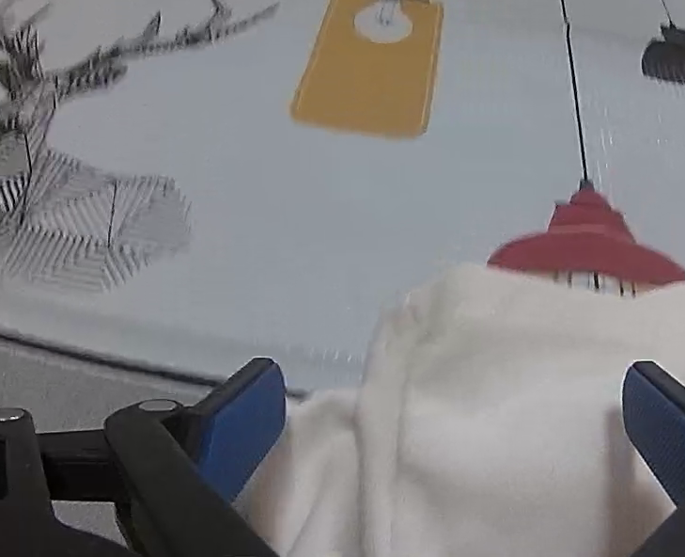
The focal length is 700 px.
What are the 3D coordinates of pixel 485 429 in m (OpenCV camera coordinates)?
(0.035, 0.039, 0.174)

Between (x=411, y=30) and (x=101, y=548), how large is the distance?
31.5 cm

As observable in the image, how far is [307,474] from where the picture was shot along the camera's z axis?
0.573ft

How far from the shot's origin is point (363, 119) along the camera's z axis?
0.963ft

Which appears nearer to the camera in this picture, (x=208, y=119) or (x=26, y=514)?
(x=26, y=514)

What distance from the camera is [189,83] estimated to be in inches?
12.06

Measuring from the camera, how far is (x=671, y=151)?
287mm

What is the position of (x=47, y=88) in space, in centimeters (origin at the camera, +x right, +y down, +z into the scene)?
(-14.2, -8.4, 30.3)

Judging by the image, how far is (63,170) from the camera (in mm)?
272

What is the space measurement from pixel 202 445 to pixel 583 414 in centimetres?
10.5

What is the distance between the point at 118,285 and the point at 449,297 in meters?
0.113

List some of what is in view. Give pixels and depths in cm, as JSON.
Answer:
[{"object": "white garment", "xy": [523, 402], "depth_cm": 17.8}, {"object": "printed bed sheet", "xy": [381, 175], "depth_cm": 27.3}]

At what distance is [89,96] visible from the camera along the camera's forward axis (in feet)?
0.986

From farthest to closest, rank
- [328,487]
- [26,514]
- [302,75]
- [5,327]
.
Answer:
[302,75]
[5,327]
[328,487]
[26,514]

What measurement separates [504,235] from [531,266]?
0.66 inches

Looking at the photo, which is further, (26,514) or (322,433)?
(322,433)

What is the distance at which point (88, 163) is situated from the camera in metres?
0.274

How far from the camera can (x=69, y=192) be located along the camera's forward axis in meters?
0.264
